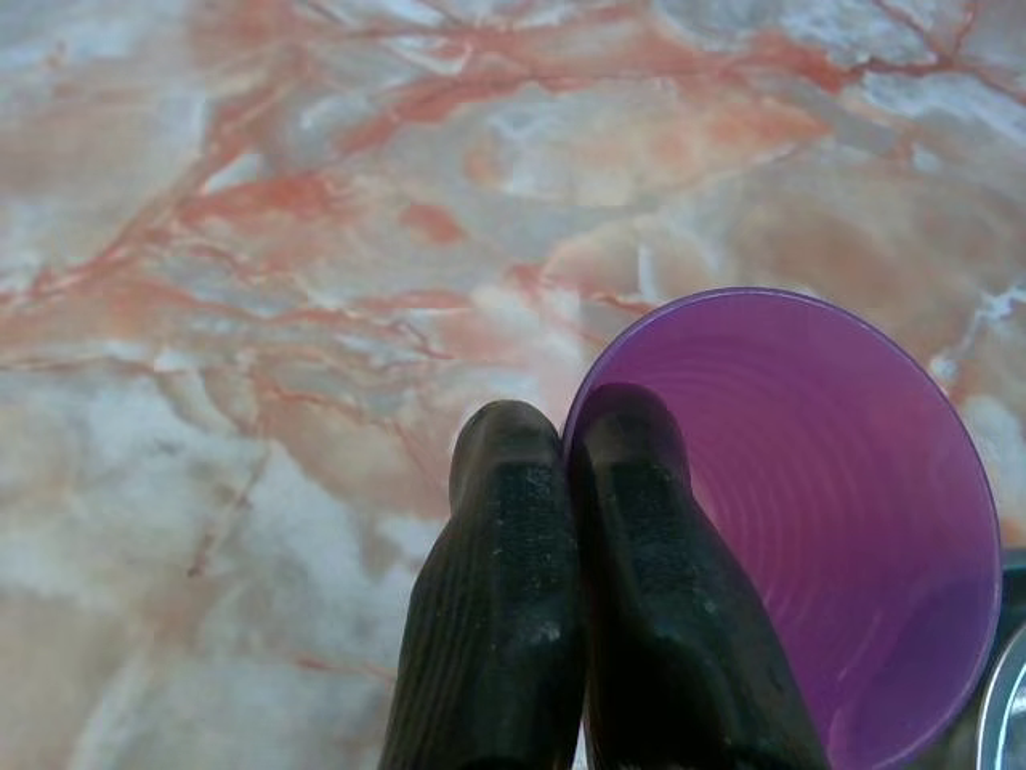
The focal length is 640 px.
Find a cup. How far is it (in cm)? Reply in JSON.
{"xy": [839, 477], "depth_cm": 12.1}
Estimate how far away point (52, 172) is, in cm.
24.7
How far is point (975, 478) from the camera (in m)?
0.101
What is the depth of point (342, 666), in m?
0.177
